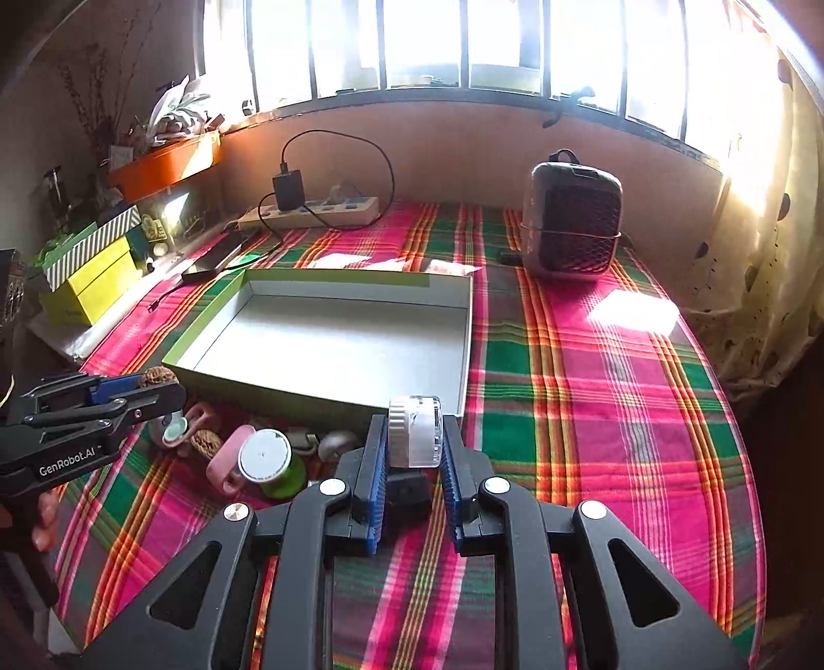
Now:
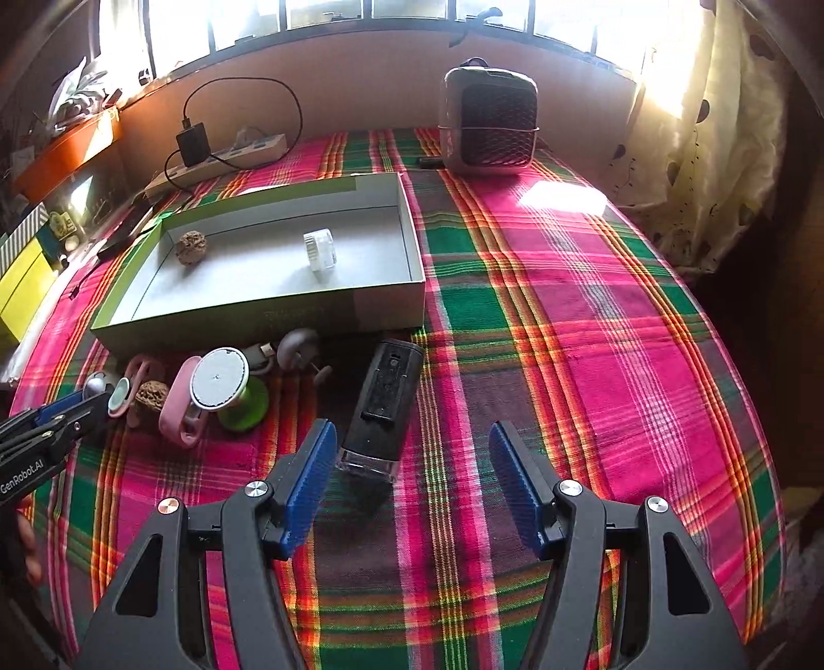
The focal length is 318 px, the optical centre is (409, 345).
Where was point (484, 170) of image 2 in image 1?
[561, 275]
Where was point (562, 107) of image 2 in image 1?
[650, 200]
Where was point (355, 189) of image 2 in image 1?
[428, 286]
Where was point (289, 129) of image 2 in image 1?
[382, 193]
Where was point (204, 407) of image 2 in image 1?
[247, 476]
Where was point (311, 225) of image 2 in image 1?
[380, 314]
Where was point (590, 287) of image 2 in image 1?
[632, 426]
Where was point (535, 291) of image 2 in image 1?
[574, 427]
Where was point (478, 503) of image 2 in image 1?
[451, 613]
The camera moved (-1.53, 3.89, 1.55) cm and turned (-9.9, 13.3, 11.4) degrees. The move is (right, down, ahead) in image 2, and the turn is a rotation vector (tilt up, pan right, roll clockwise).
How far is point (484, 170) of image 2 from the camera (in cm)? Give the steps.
Same point in image 1: (561, 275)
Lens distortion: too large to triangulate
Depth by eye ~ 30.9 cm
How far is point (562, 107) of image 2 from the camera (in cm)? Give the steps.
Same point in image 1: (650, 200)
Lens distortion: too large to triangulate
Depth by eye ~ 42.1 cm
